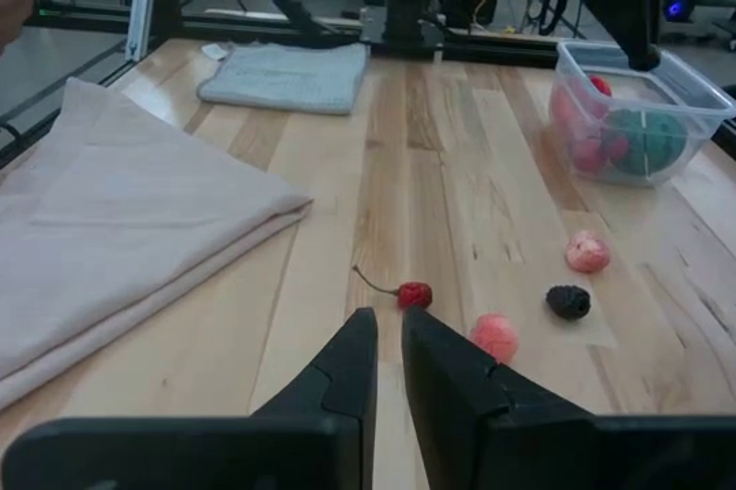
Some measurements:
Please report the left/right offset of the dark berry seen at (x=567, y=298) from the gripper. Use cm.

13.1 centimeters to the right

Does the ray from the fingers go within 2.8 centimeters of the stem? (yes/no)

no

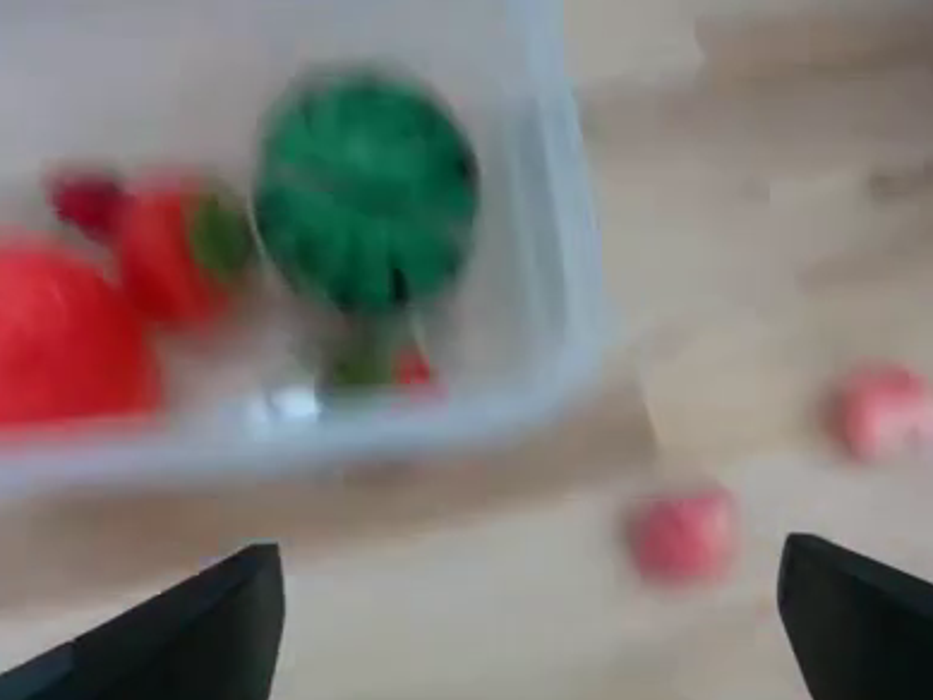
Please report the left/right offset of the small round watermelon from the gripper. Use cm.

3.2 centimeters to the left

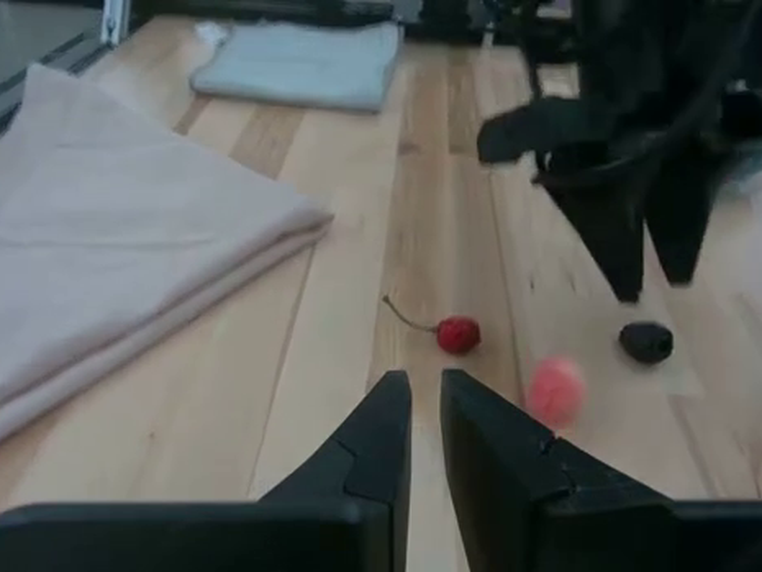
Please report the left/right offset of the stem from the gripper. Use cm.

0.3 centimeters to the left

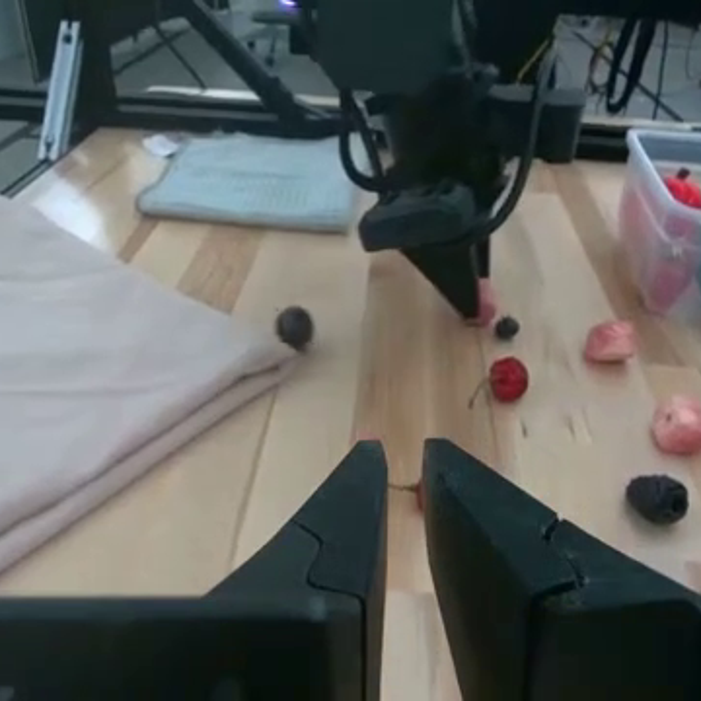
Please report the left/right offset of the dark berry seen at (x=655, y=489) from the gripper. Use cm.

13.2 centimeters to the right

